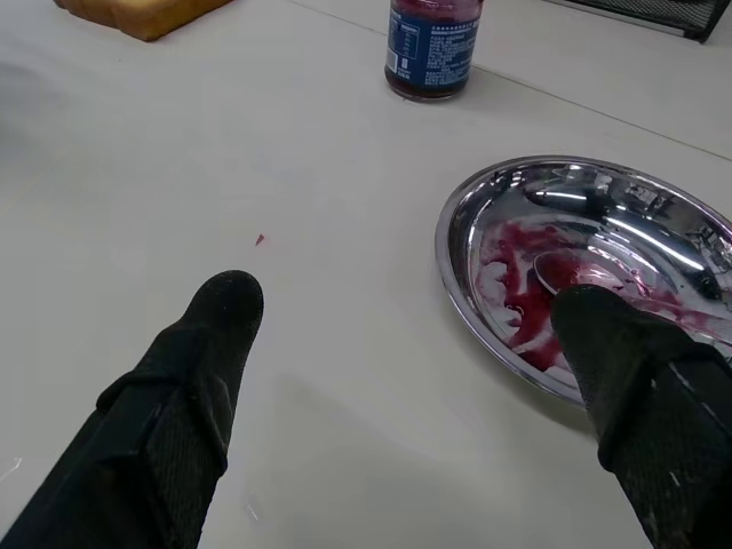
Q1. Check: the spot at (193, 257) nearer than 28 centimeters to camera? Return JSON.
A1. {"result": true}

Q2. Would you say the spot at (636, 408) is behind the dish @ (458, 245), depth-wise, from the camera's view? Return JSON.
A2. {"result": false}

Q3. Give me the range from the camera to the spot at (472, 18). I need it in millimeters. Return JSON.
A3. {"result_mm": 270}

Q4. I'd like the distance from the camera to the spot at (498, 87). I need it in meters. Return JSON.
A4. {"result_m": 0.318}

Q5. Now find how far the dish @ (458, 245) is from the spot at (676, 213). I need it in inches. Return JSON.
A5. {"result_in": 4.2}

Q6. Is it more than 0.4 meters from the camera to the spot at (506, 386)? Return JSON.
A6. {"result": false}

